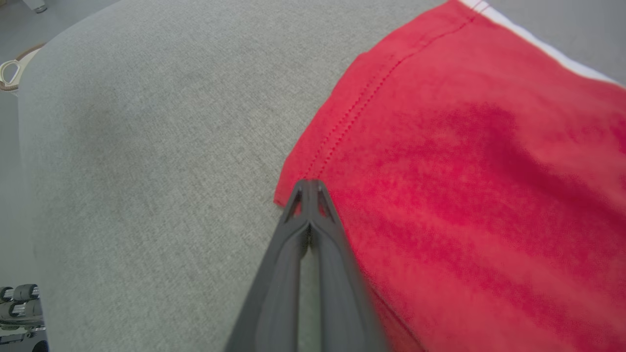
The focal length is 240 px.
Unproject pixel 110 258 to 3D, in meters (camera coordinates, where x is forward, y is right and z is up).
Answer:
(0.119, -0.103, -0.044)

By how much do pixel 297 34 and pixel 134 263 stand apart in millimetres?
196

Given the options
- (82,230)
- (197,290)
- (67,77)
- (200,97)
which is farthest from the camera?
(67,77)

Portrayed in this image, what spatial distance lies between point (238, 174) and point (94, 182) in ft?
0.311

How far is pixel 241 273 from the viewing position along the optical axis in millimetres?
107

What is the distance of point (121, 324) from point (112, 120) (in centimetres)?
13.5

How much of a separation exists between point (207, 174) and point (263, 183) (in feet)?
0.112

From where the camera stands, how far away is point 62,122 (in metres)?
0.171

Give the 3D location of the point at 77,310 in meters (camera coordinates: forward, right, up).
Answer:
(0.111, -0.117, -0.068)

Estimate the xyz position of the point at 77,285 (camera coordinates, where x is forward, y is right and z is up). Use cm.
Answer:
(11.7, -12.1, -5.9)

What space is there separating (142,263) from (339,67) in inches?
6.63

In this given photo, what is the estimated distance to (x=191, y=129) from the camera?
0.498ft

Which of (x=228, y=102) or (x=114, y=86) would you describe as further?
(x=114, y=86)

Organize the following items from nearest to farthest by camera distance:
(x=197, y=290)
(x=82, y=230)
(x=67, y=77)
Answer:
1. (x=197, y=290)
2. (x=82, y=230)
3. (x=67, y=77)

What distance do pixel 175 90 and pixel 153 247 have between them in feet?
0.373

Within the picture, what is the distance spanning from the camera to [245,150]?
0.139m

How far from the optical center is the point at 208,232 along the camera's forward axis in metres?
0.118

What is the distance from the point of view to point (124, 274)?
0.114 meters

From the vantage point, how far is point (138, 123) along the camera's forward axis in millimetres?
160

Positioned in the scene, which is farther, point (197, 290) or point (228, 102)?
point (228, 102)

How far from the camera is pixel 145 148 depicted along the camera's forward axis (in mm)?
150

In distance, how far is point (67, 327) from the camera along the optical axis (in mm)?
108
